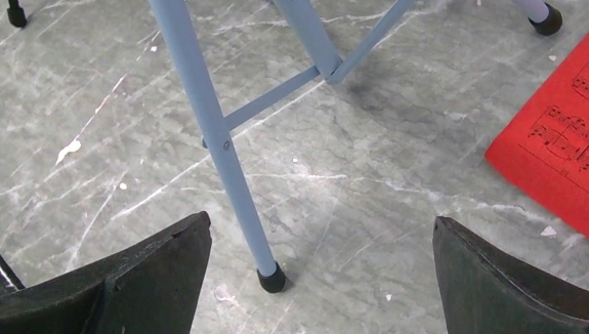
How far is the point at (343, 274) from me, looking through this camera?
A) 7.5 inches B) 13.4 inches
B
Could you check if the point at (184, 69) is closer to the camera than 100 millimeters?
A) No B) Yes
A
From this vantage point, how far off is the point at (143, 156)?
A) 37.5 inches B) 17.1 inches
B
